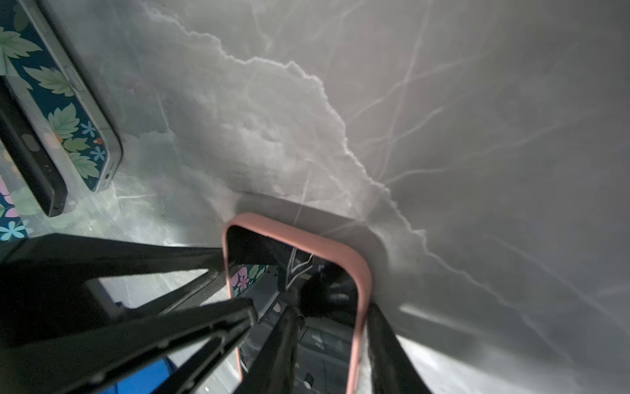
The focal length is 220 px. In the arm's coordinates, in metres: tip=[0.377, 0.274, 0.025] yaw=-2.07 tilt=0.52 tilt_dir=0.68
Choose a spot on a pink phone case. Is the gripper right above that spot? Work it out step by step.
Pink phone case: at (335, 252)
Spot straight below the gripper: (333, 305)
Error right in the image ≈ 0.003 m
Error up in the image ≈ 0.029 m
Image right, in the arm's axes = (cos(yaw), sin(yaw)) = (cos(-2.07), sin(-2.07)) = (-0.479, -0.878)
Image up, in the arm's axes = (-sin(yaw), cos(yaw)) = (0.878, -0.479)
Move = error right * image right + error up * image up = 0.003 * (-0.479, -0.878) + 0.029 * (0.878, -0.479) = (0.024, -0.017) m
Target = tip + move = (0.377, 0.274) + (0.024, -0.017) = (0.401, 0.257) m
Distance to move = sqrt(0.024^2 + (-0.017)^2) = 0.029 m
Lined up (within 0.02 m)? 0.029 >= 0.02, so no
